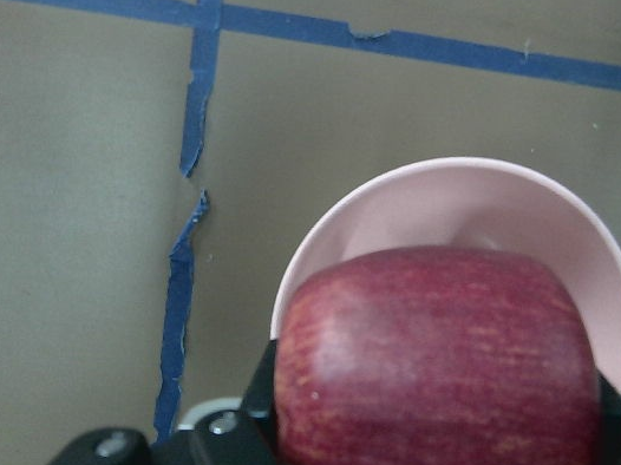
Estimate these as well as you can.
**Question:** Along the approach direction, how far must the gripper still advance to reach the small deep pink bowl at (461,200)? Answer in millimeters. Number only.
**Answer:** 66

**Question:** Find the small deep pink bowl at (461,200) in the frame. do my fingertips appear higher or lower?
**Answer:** lower

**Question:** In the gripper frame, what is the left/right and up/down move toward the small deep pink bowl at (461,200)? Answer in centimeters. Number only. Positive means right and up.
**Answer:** [1.8, 3.9]

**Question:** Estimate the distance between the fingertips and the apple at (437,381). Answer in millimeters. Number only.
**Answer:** 44

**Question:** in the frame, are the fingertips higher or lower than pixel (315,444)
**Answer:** higher

